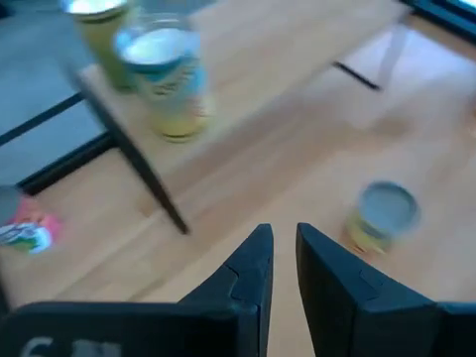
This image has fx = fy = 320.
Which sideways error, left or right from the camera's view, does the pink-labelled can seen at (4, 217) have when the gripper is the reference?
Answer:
left
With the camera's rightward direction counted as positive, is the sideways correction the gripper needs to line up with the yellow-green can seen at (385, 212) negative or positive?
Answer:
positive
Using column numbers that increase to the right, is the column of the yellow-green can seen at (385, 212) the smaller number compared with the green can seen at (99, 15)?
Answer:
no
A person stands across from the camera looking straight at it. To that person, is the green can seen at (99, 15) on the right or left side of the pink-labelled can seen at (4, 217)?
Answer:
left
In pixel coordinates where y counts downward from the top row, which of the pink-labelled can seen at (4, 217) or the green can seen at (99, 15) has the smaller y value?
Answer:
the green can
